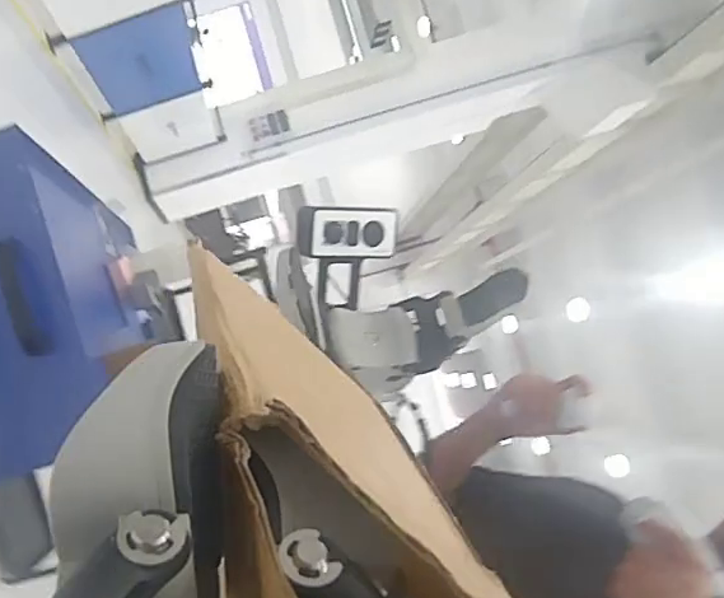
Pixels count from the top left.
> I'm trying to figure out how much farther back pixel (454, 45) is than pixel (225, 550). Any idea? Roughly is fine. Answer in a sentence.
The distance from the camera to pixel (454, 45) exceeds that to pixel (225, 550) by 22 ft.
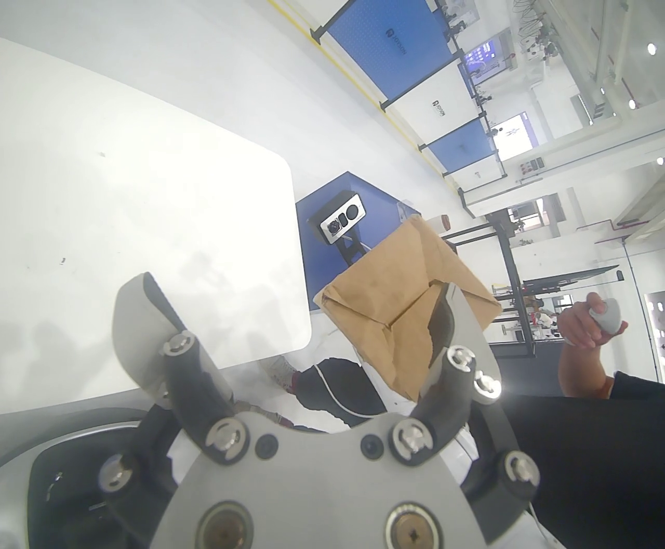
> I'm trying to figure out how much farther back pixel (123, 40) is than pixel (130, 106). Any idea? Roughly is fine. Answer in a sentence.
The distance from the camera to pixel (123, 40) exceeds that to pixel (130, 106) by 2 ft.
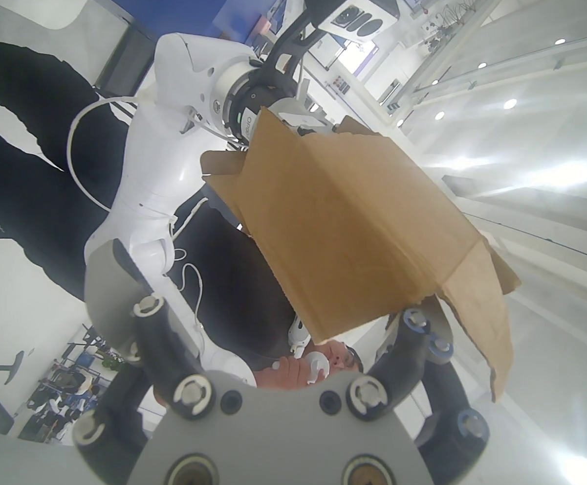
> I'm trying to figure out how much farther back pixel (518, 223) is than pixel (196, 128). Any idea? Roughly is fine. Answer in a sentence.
The distance from the camera to pixel (518, 223) exceeds that to pixel (196, 128) by 14 ft.
